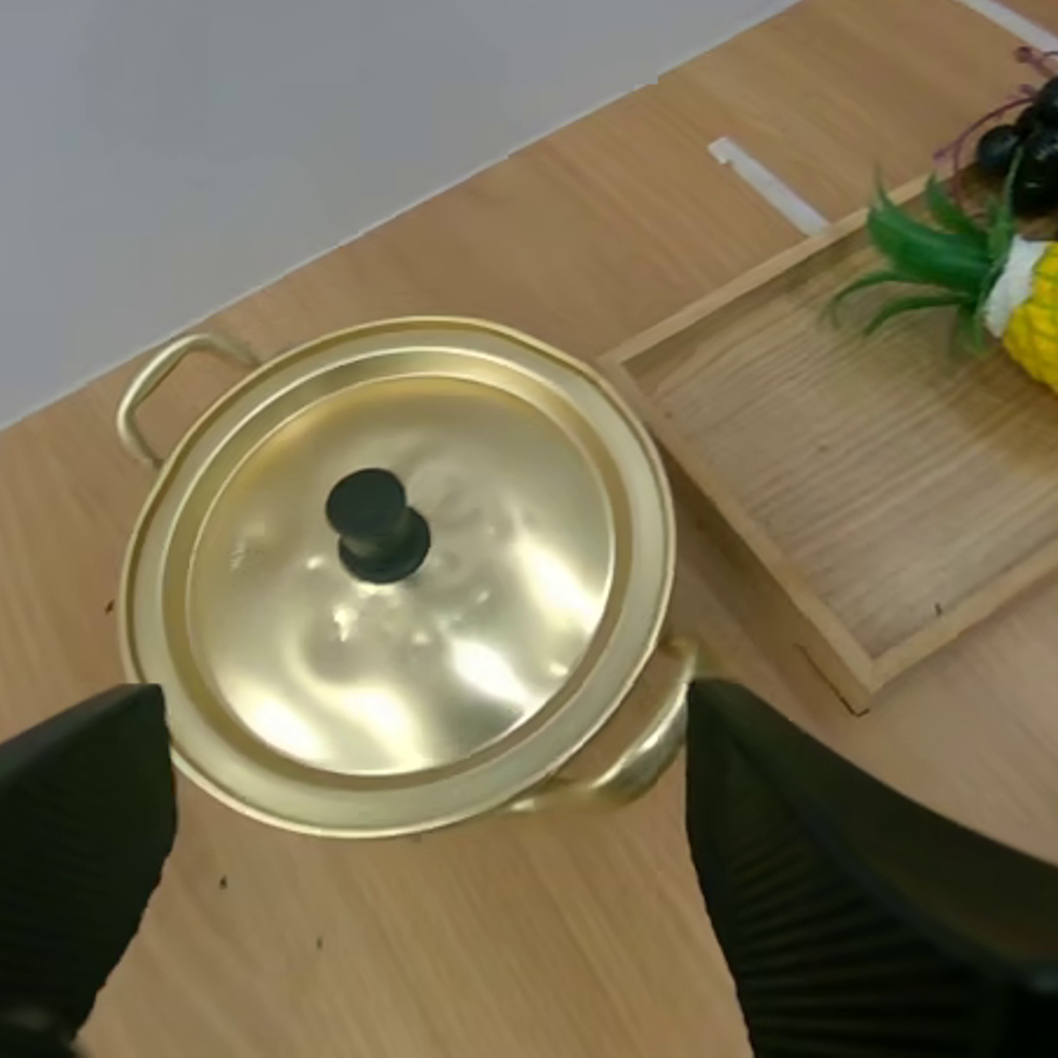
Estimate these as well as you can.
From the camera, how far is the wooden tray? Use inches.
13.1 in
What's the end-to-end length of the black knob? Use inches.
1.3 in
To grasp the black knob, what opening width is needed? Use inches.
0.9 in
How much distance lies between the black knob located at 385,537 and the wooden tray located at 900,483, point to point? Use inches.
7.6 in
